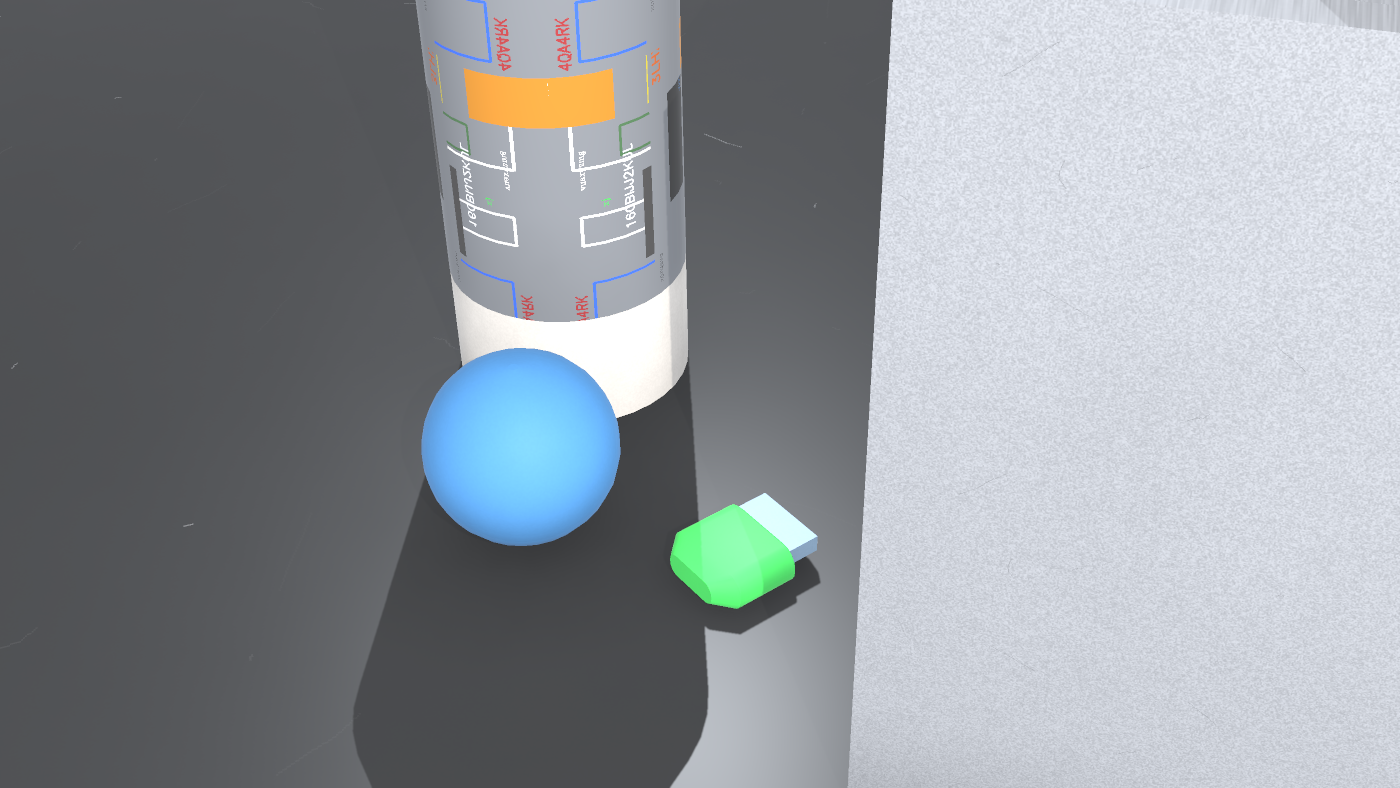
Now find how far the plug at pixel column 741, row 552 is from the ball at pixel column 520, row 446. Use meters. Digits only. 0.069
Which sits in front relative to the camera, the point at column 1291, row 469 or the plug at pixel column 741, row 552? point at column 1291, row 469
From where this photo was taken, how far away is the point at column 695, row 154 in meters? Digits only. 0.673
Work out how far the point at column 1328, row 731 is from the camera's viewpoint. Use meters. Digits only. 0.351
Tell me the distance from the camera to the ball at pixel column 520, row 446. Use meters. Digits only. 0.455
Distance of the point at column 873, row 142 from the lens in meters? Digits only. 0.679
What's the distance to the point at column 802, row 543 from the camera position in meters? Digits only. 0.475
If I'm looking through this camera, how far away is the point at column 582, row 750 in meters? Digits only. 0.430
